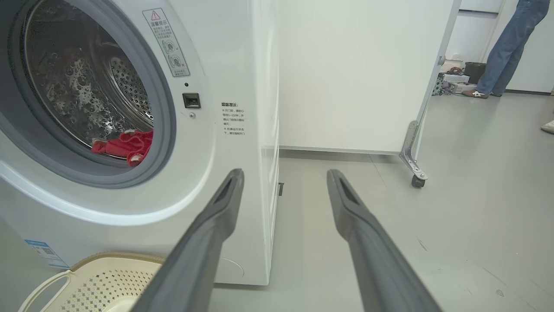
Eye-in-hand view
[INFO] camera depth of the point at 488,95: 203.4 cm
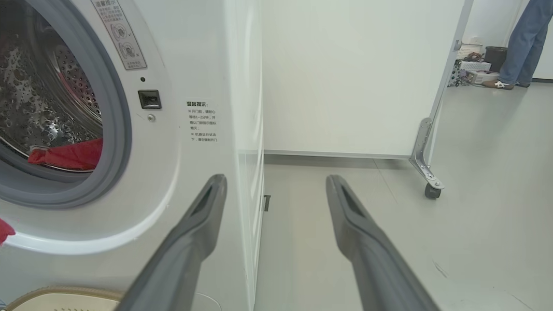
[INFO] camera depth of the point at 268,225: 72.7 cm
